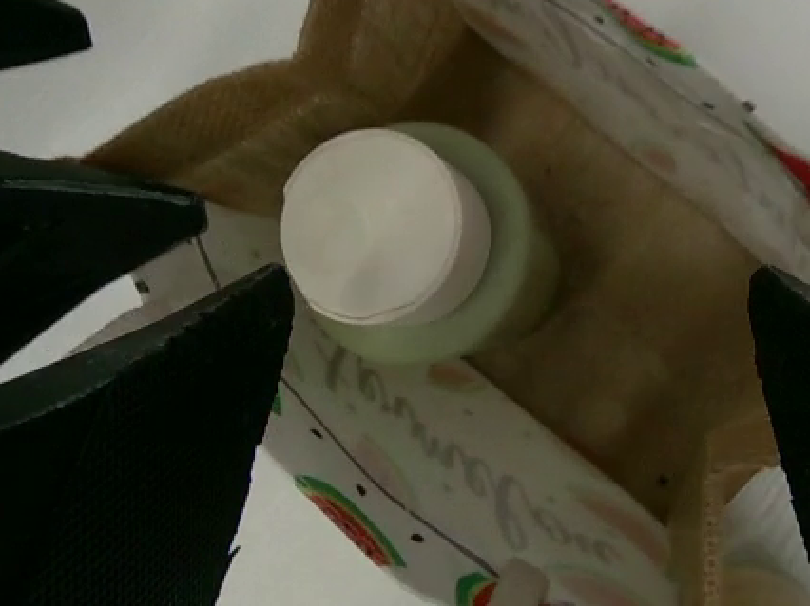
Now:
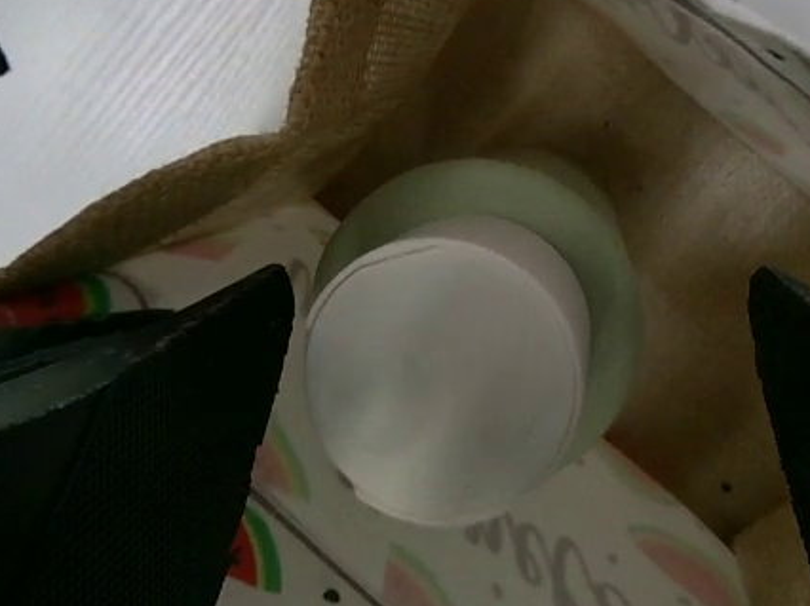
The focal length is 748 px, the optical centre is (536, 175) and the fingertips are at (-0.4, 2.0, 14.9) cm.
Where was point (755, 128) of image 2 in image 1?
[652, 148]
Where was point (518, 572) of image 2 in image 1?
[466, 484]
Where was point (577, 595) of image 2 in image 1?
[516, 510]
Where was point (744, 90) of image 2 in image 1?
[626, 99]
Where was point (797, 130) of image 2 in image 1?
[659, 118]
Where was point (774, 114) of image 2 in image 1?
[644, 112]
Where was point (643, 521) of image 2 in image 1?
[581, 485]
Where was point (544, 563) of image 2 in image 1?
[489, 485]
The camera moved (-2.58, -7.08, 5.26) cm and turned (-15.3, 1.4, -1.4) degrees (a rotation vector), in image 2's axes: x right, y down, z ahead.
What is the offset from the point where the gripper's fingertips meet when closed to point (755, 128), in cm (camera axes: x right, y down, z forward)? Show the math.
Match in image 1: (652, 148)
Lens distortion: small
Without the rotation = (652, 148) rotated by (15.3, -1.4, 1.4) degrees = (641, -56)
Disparity in y = -56 - 128 = -184 px
Pixels from centre = -56 - 175 = -231 px
Depth = (focal length * move down - pixels from centre * move ahead) / disparity = (748 * (-7.08) - (-231) * 5.26) / (-184) = (-5295.84 - (-1215.06)) / (-184) = -4080.78 / (-184) = 22.2 cm
Right of the camera = (x - centre x) * depth / focal length = (755 - 536) * 22.2 / 748 = 6.5 cm
Down from the camera = (y - centre y) * depth / focal length = (128 - 175) * 22.2 / 748 = -1.4 cm
From the fingertips = (right, down, depth) - fingertips = (6.5, -1.4, 22.2) - (-0.4, 2.0, 14.9) = (6.9, -3.4, 7.3) cm
Between the fingers? no
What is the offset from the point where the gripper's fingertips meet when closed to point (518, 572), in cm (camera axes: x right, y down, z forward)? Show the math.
Match in image 1: (466, 484)
Lens distortion: small
Without the rotation = (466, 484) rotated by (15.3, -1.4, 1.4) degrees = (448, 267)
Disparity in y = 267 - 572 = -305 px
Pixels from centre = 267 - 175 = 92 px
Depth = (focal length * move down - pixels from centre * move ahead) / disparity = (748 * (-7.08) - 92 * 5.26) / (-305) = (-5295.84 - 483.92) / (-305) = -5779.76 / (-305) = 19.0 cm
Right of the camera = (x - centre x) * depth / focal length = (518 - 536) * 19.0 / 748 = -0.5 cm
Down from the camera = (y - centre y) * depth / focal length = (572 - 175) * 19.0 / 748 = 10.1 cm
From the fingertips = (right, down, depth) - fingertips = (-0.5, 10.1, 19.0) - (-0.4, 2.0, 14.9) = (-0.1, 8.1, 4.1) cm
Between the fingers? no
